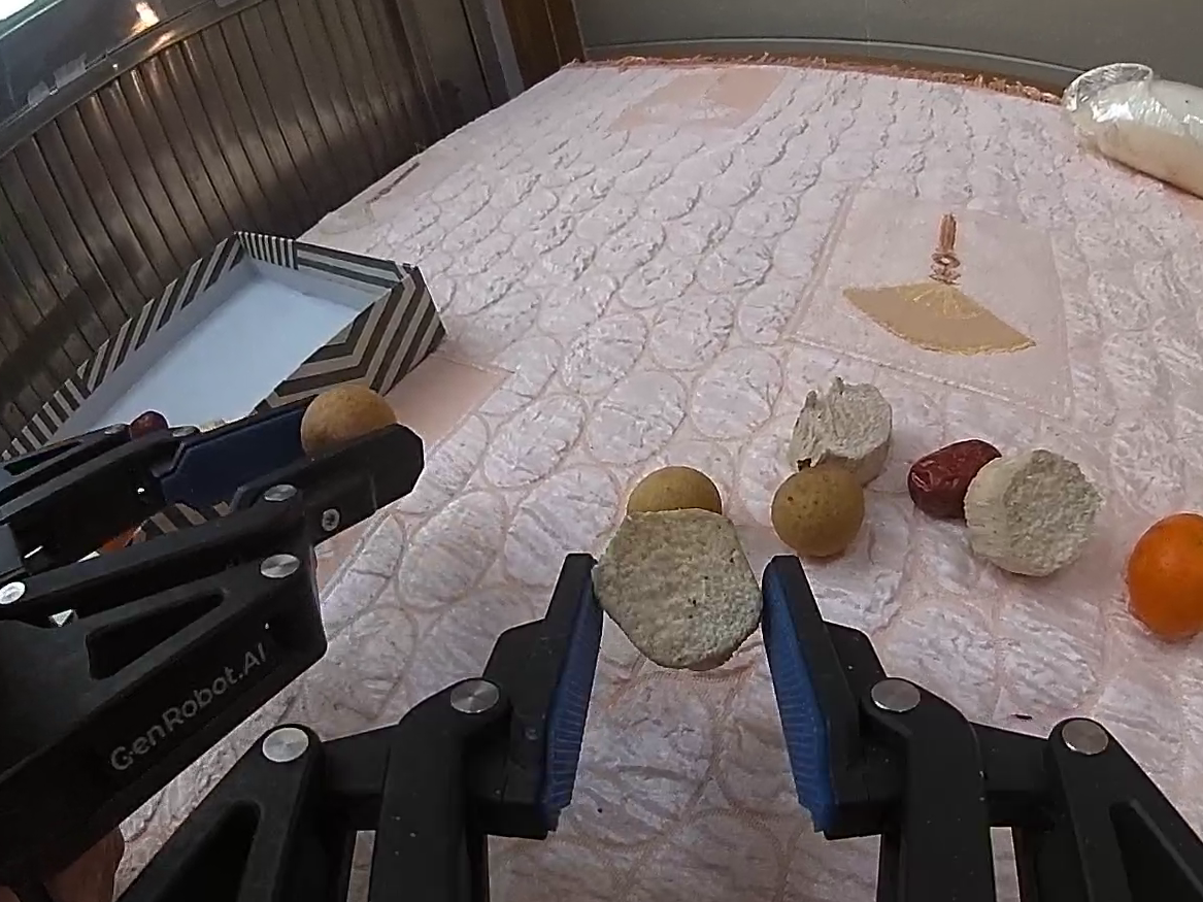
Q: When you look at this picture and think about how far things are from the camera, which would you say is nearer, the red date or the orange? Answer in a sentence.
A: The nearer one is the orange.
Q: I'm curious how wide the pale rough chunk is. (in mm) Tell me briefly.
A: Just about 26 mm.
Q: From this vantage point, how far off is the pale rough chunk, in mm? Answer in a sentence.
A: The depth is 110 mm.
Q: how far is the orange seen at (1181,575) from the red date seen at (949,477) in real life
(in mm) Tell me briefly.
A: Straight line: 69 mm.
